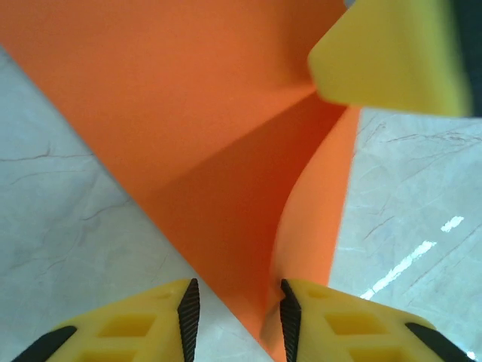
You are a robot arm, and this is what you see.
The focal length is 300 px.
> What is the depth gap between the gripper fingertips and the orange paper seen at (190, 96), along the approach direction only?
33 mm
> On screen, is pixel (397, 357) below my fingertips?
yes
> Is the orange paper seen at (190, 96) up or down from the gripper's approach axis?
up
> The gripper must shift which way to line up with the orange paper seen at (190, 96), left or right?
left
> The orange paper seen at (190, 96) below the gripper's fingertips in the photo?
no
